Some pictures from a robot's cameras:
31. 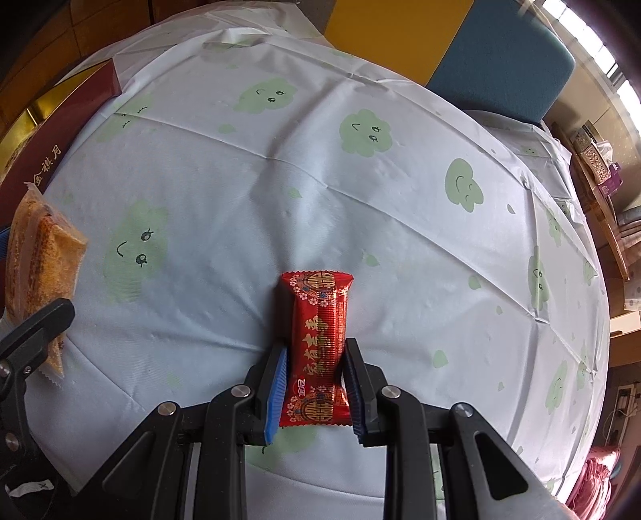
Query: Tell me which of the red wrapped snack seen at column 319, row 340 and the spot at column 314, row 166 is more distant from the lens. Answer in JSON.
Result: {"value": "spot at column 314, row 166"}
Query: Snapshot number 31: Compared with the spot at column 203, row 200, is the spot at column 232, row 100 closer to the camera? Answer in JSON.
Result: {"value": false}
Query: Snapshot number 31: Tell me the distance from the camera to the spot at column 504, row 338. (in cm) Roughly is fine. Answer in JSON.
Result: {"value_cm": 15}
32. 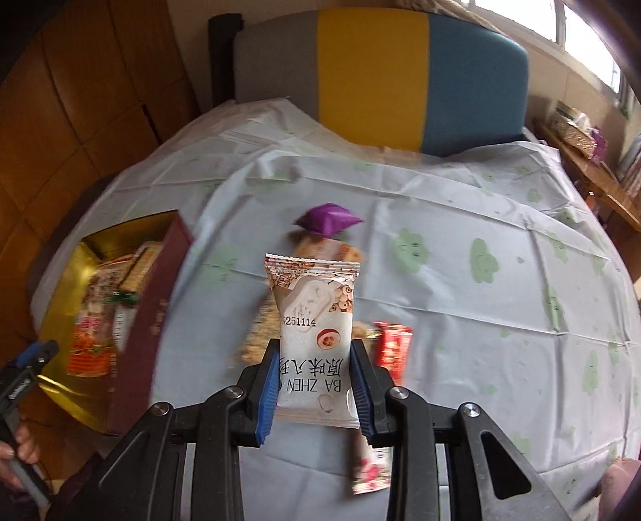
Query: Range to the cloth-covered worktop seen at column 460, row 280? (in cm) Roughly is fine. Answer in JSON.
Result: {"value_cm": 24}
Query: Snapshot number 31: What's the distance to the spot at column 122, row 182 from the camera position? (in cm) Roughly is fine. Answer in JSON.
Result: {"value_cm": 12}
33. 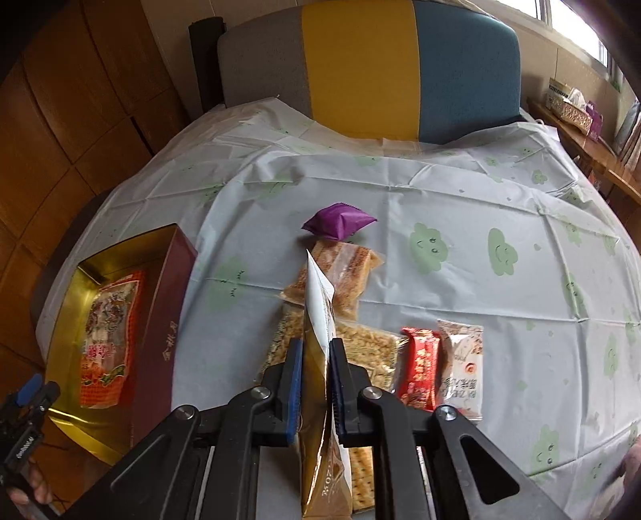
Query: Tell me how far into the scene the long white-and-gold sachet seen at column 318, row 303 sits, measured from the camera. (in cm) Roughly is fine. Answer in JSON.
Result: {"value_cm": 12}
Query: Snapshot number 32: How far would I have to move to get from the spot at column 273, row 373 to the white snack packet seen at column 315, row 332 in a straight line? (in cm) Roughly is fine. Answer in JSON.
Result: {"value_cm": 3}
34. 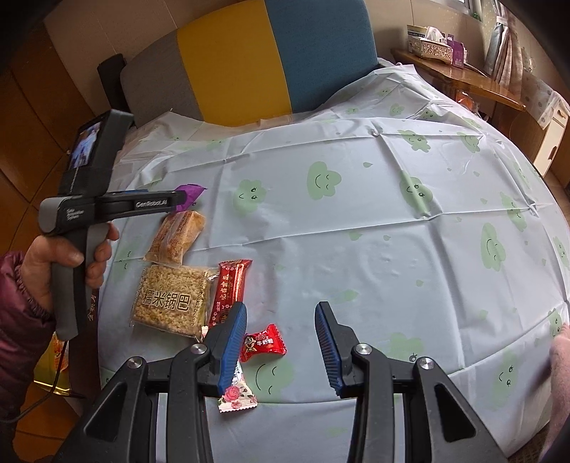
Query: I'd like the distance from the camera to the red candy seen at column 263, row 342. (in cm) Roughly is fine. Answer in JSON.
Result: {"value_cm": 17}
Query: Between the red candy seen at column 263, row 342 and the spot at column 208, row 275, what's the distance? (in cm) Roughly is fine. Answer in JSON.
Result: {"value_cm": 9}
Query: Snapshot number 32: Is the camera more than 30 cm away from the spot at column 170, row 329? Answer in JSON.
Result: {"value": false}
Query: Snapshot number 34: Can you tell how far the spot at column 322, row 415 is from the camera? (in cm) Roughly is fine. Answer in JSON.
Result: {"value_cm": 14}
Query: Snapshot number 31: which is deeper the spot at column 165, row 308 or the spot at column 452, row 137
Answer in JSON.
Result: {"value": "spot at column 452, row 137"}
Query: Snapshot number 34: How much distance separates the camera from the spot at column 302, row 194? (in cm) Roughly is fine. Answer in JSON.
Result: {"value_cm": 27}
